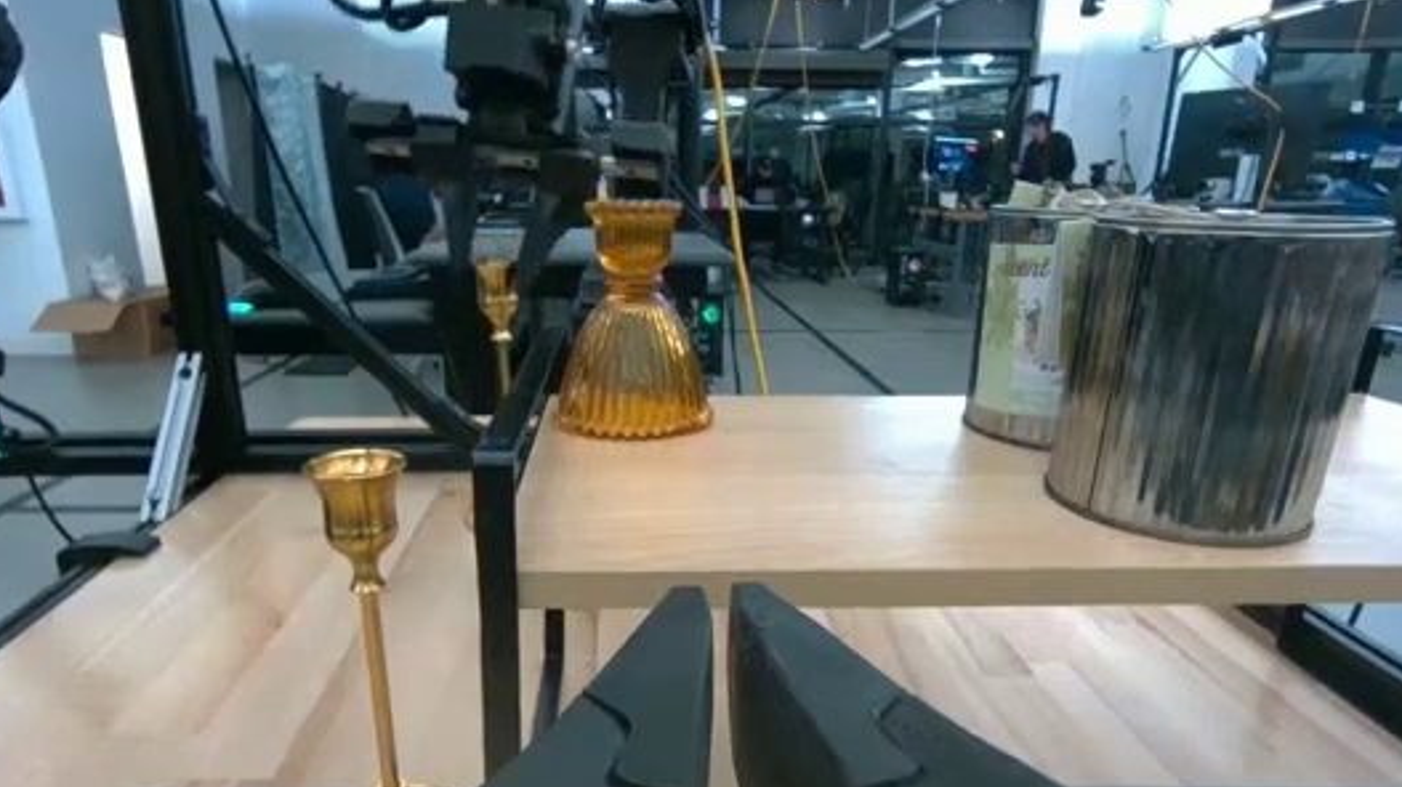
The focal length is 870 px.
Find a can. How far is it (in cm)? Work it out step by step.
Position in the image: (1227, 299)
Endpoints: (1183, 542), (1245, 213)
Apparent span = sqrt((1245 - 1183)^2 + (542 - 213)^2) = 335 px
Physical span: about 9.5 cm
Depth = focal length * physical span / apparent span = 870 * 9.5 / 335 = 24.7 cm
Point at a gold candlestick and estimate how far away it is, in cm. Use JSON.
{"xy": [355, 471], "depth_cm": 27.7}
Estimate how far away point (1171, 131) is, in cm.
347.5
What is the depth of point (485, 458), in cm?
23.4
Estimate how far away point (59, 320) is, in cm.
366.7
